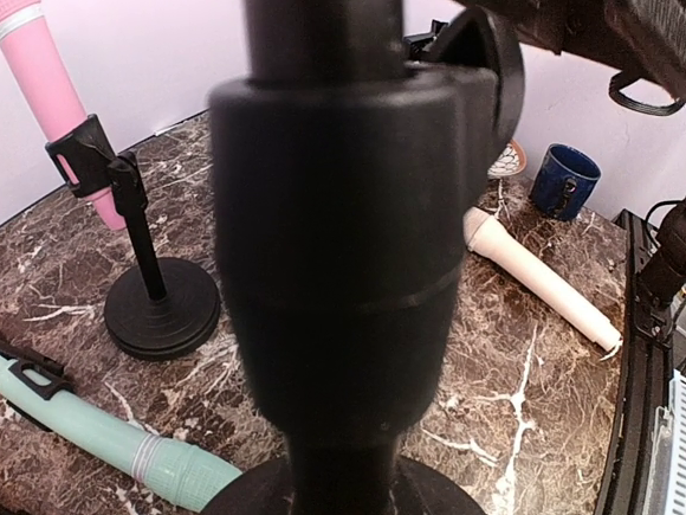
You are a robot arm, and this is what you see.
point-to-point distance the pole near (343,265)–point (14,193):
23 inches.
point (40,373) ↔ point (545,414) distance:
17 inches.
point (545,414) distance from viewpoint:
13 inches.
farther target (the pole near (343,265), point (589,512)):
Point (589,512).
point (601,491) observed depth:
11 inches.
